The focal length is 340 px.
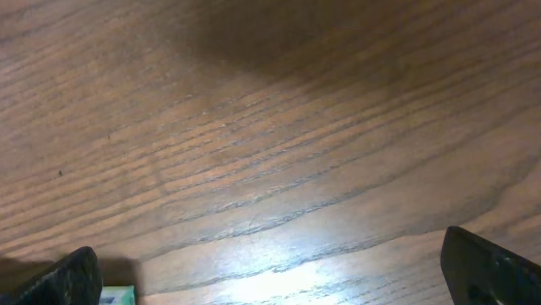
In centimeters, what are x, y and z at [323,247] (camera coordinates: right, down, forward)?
(3.0, 5.3, 19.0)

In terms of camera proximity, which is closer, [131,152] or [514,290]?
[514,290]

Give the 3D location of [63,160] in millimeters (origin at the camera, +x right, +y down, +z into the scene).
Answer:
(-122, 5, 193)

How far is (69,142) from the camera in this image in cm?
19.2

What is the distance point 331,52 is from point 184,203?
117 millimetres

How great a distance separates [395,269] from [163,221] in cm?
13.4

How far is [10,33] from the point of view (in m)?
0.187

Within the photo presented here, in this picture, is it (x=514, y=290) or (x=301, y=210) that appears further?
(x=301, y=210)

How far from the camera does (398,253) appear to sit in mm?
187

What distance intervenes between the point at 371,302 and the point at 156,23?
19.7 centimetres

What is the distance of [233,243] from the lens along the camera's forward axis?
0.192 meters

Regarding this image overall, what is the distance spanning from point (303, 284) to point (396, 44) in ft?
0.462

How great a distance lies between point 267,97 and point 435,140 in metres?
0.092

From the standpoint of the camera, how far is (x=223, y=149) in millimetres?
187

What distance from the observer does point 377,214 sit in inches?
7.32

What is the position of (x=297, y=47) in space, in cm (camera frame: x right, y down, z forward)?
(1.5, -5.6, 17.9)

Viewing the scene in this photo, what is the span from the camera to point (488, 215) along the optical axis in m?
0.182

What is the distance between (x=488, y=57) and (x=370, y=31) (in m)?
0.062

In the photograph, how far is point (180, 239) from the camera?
19.4 cm

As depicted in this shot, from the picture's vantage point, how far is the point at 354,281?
0.191 meters
